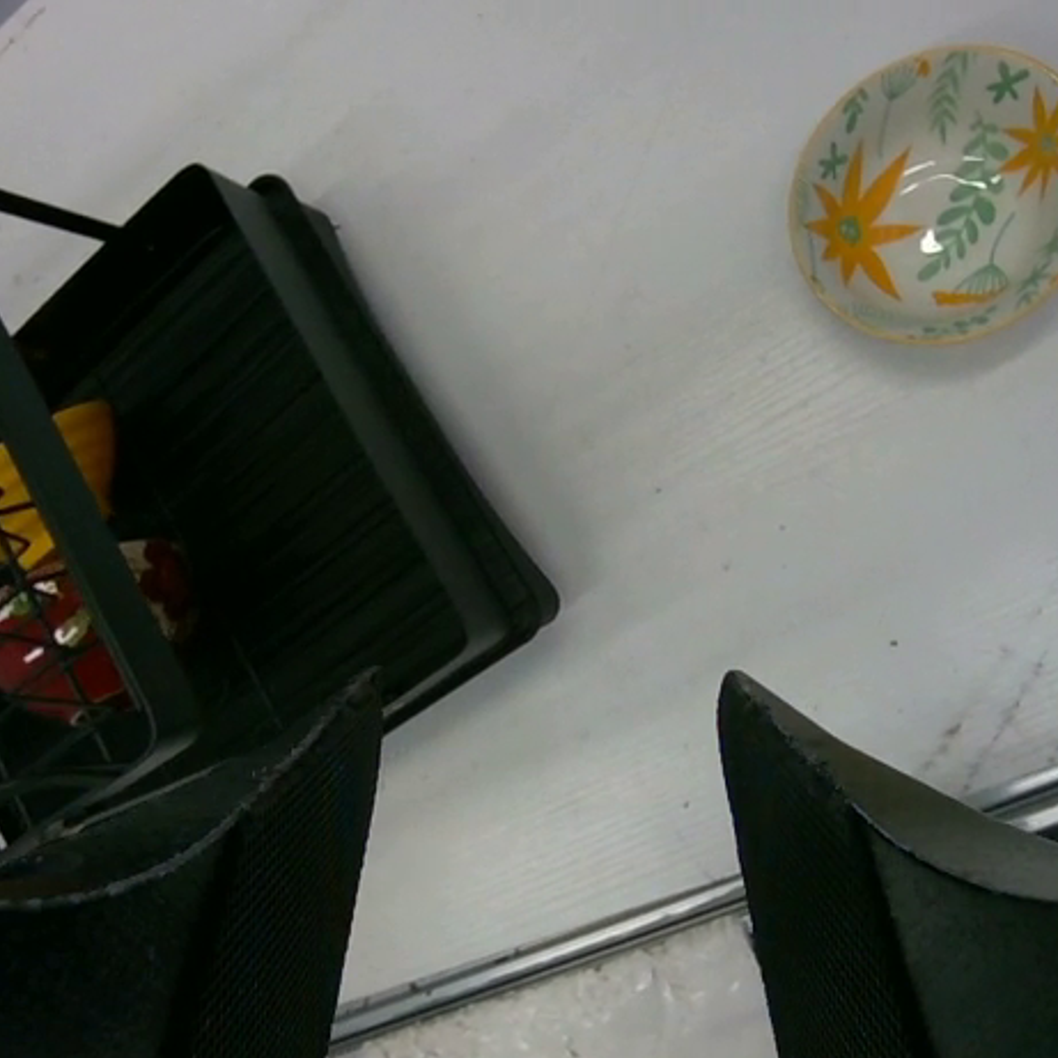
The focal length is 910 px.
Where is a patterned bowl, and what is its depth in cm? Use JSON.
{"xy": [951, 177], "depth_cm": 40.4}
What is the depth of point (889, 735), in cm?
43.7
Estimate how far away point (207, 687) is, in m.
0.550
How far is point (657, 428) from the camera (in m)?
0.469
